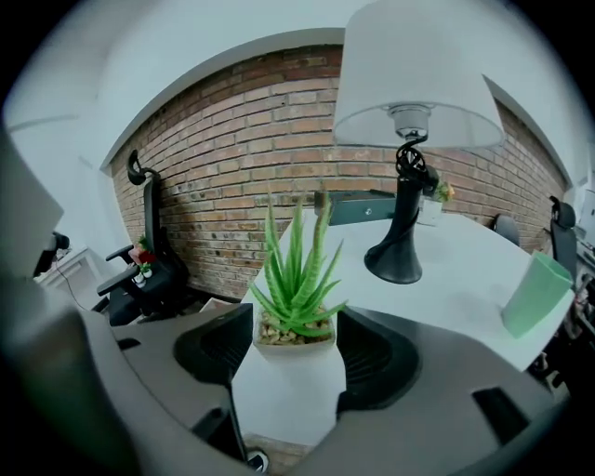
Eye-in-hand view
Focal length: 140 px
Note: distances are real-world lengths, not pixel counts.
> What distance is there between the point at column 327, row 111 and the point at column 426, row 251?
565 millimeters
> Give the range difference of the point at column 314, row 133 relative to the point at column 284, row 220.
-172 millimeters
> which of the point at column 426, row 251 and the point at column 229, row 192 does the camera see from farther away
the point at column 229, row 192
